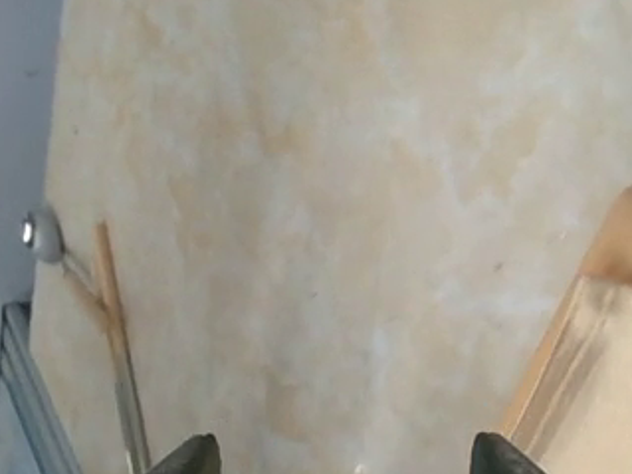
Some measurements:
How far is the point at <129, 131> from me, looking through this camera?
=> 48.2 cm
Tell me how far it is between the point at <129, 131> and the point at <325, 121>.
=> 19.1 cm
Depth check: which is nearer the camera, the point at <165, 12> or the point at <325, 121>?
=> the point at <325, 121>
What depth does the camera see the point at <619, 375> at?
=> 21.0 cm
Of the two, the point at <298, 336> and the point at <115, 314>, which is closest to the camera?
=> the point at <298, 336>
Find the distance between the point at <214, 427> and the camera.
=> 41.6 cm
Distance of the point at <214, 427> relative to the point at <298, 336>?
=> 9.7 cm
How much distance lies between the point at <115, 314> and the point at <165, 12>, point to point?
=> 17.9 cm
